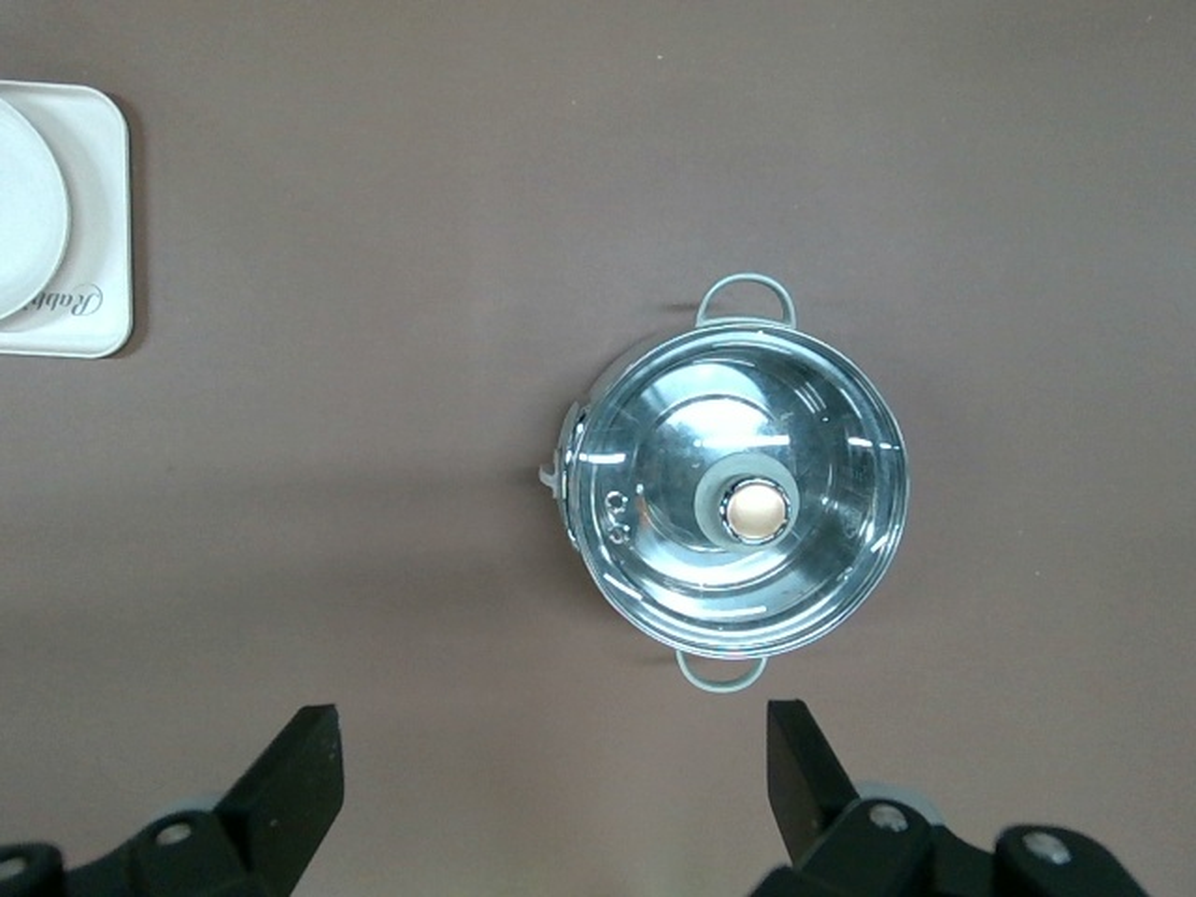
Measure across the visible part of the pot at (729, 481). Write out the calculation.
True size ≈ 23.6 cm
Edge pixels: (602, 589), (868, 383)
Size in pixels = sqrt((868 - 602)^2 + (589 - 383)^2) = 336 px
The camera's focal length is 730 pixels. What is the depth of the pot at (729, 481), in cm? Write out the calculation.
Depth = focal length * true size / size in pixels = 730 * 23.6 / 336 = 51.3 cm
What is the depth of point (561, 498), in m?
0.538
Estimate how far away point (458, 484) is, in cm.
63.9
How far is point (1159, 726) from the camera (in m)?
0.678
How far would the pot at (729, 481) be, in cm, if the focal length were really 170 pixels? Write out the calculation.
Depth = focal length * true size / size in pixels = 170 * 23.6 / 336 = 11.9 cm
